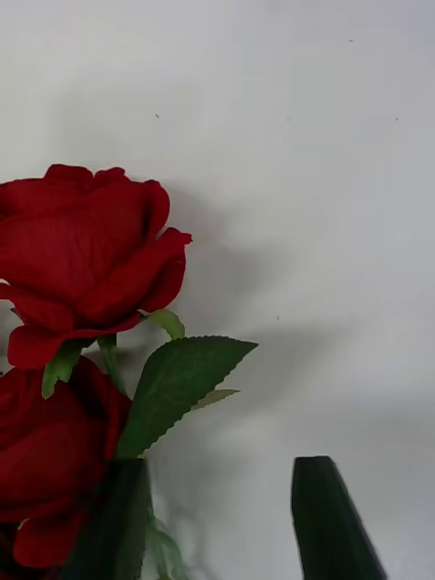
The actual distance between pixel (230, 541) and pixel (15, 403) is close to 14.4 centimetres.
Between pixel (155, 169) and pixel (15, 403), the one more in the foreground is pixel (15, 403).
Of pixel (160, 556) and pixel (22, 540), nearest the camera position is pixel (22, 540).
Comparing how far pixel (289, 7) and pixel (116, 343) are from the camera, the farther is pixel (116, 343).
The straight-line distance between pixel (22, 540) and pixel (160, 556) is 9.0 centimetres.
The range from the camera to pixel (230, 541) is 20.0 centimetres.
